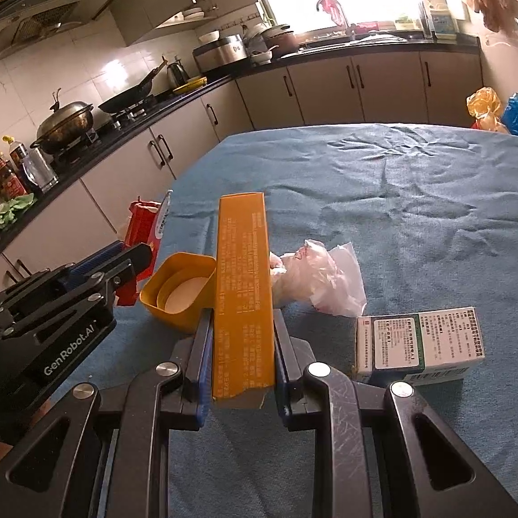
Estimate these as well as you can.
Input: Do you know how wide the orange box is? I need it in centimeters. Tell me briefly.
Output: I'd put it at 2.2 centimeters.
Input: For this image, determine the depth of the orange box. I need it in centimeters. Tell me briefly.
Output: The camera is 9.3 centimeters from the orange box.
